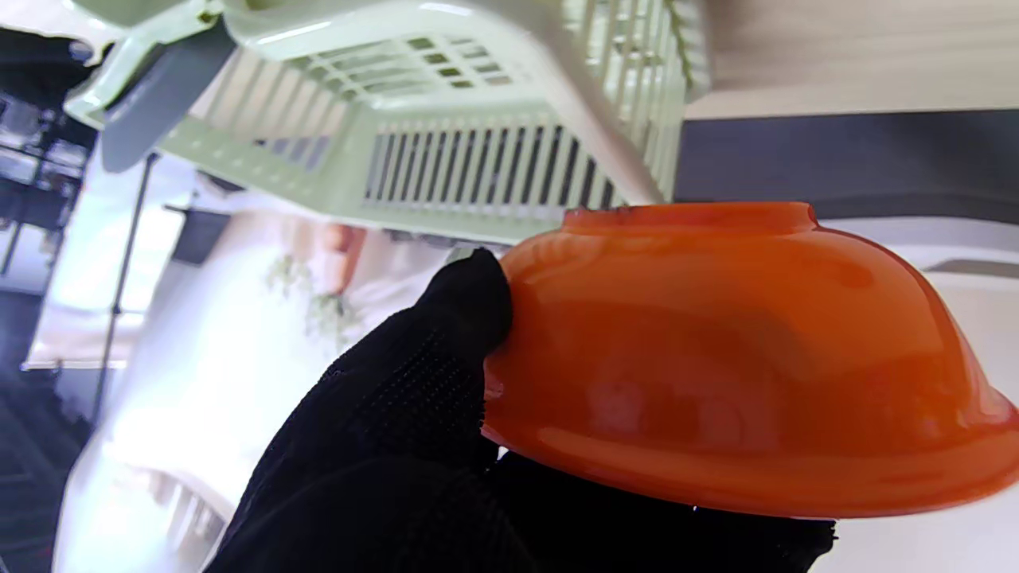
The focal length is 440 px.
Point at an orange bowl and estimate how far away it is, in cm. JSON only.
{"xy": [734, 371], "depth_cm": 9.0}
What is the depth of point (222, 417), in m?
0.87
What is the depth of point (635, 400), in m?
0.10
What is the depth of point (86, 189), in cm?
225.2
